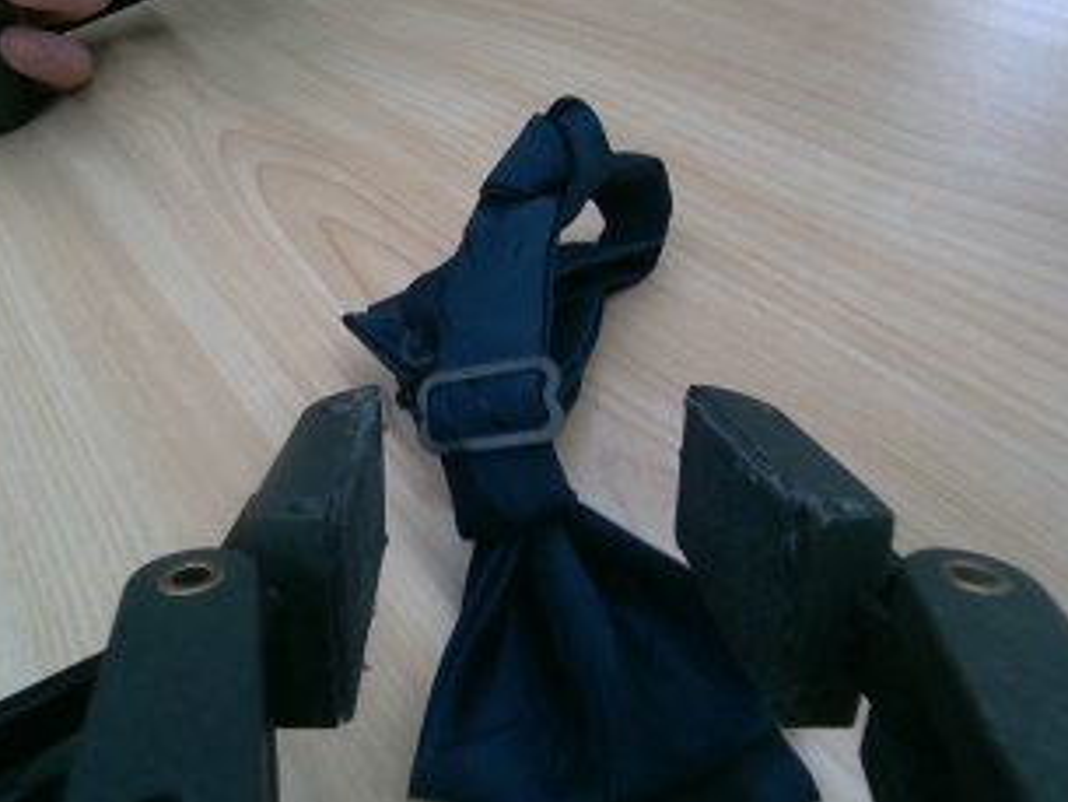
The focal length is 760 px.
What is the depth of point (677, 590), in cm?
9.5
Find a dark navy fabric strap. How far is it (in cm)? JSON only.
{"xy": [597, 723], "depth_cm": 8.7}
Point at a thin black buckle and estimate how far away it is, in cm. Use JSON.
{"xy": [541, 436], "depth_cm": 9.8}
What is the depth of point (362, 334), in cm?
14.8
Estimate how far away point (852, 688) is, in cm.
7.0
